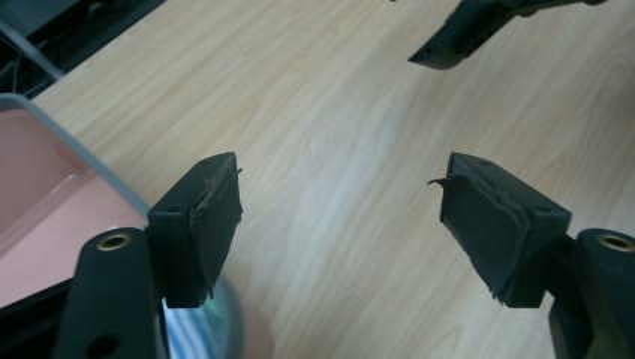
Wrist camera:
Input: Quick one: depth of the surface at (521, 280)?
[A] 74 mm
[B] 113 mm
Output: A
Input: For this image, determine the depth of the surface at (261, 130).
[A] 288 mm
[B] 138 mm
[C] 66 mm
Output: A
Input: I want to know how far the surface at (328, 335) is from the camera.
[A] 198 mm
[B] 344 mm
Output: A
Input: I'd like the distance from the camera to the surface at (482, 89).
[A] 270 mm
[B] 463 mm
Output: A
Input: Find the distance between the surface at (328, 335) and the surface at (261, 130).
[A] 97 mm
[B] 175 mm
Output: B
Input: Depth reading at the surface at (325, 250)?
[A] 224 mm
[B] 386 mm
Output: A
